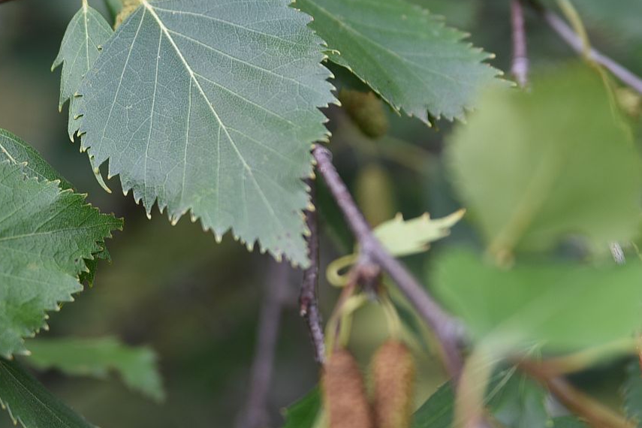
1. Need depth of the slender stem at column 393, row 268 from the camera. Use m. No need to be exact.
0.21 metres.
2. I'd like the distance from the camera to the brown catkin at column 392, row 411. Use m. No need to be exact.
0.21 metres.
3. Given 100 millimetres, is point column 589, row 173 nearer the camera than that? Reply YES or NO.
NO.
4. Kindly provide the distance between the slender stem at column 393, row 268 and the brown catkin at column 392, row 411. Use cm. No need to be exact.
2 centimetres.
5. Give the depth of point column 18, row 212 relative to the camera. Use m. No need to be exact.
0.24 metres.
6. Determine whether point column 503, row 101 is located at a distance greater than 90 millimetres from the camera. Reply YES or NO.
YES.
